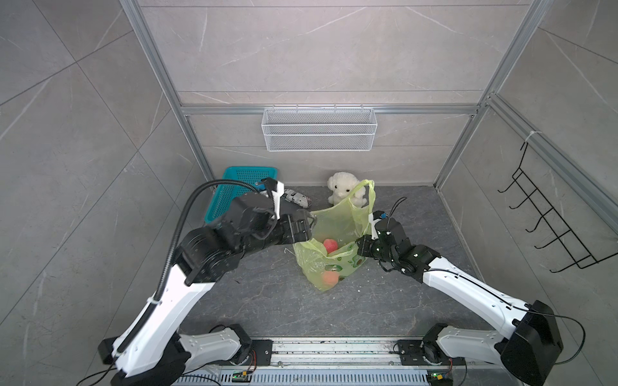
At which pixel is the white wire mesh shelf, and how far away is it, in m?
(356, 132), 0.900 m
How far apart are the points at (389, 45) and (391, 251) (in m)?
0.677
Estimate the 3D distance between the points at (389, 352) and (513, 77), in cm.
103.5
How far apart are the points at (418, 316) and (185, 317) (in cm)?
75.3
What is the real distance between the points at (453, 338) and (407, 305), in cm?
26.0
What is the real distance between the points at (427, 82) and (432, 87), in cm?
2.9
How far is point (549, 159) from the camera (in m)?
0.658
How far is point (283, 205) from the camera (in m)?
1.146
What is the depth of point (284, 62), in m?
0.809
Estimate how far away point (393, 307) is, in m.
0.856
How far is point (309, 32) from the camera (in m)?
0.743
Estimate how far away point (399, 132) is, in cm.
103.5
